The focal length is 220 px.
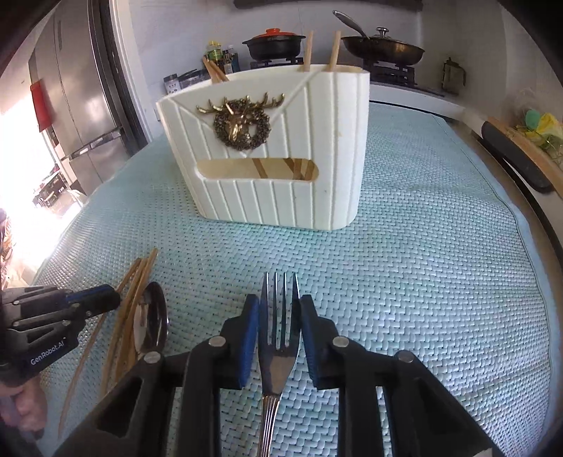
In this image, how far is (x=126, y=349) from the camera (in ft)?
0.401

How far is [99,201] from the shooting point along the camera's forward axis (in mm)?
300

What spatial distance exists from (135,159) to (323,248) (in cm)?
47.8

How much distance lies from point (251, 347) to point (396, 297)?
10.6 cm

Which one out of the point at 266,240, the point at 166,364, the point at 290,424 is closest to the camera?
the point at 166,364

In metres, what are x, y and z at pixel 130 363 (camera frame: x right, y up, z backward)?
(-0.110, -0.090, -0.115)

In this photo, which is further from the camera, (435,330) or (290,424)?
(435,330)

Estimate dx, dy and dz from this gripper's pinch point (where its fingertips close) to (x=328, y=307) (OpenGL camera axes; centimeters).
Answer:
(3.2, -0.6, -0.7)

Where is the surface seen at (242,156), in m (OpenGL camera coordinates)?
(-0.025, 0.060, -0.140)

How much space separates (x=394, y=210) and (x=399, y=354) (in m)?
0.160

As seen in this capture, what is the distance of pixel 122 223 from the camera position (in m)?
0.236

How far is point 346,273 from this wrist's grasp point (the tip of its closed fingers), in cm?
5.4

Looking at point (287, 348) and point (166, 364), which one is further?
point (287, 348)

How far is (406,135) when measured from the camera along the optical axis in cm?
30.7

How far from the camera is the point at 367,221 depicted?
0.600 ft

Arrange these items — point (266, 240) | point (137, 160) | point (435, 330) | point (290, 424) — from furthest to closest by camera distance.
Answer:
point (137, 160) → point (266, 240) → point (435, 330) → point (290, 424)

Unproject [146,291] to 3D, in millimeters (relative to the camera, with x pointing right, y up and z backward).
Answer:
(-93, -35, -130)

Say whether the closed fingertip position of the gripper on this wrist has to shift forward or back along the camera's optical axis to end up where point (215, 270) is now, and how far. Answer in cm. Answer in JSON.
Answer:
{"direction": "forward", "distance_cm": 3.7}

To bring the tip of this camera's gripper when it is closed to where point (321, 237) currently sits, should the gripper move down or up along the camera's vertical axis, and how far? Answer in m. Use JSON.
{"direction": "up", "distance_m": 0.041}

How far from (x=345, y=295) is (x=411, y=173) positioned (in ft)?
0.633

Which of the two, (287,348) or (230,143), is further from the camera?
(230,143)

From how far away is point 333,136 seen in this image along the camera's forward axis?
4.50 inches

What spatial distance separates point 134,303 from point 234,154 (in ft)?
0.471

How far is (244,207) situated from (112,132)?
0.934 meters

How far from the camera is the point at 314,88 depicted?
9.3 cm

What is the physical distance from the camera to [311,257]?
0.538 feet

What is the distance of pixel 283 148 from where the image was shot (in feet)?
0.419
